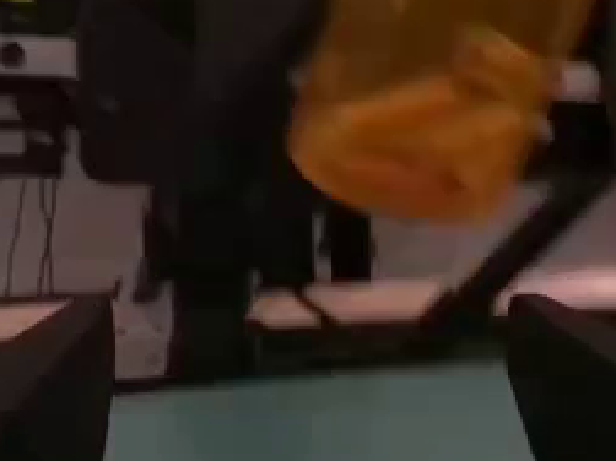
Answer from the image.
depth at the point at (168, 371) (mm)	543
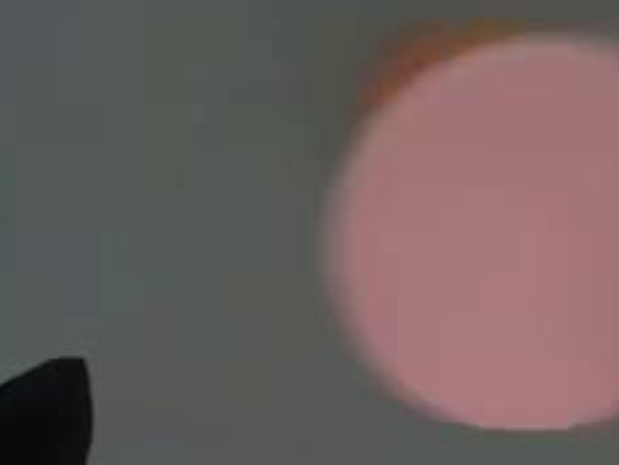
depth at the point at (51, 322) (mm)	175
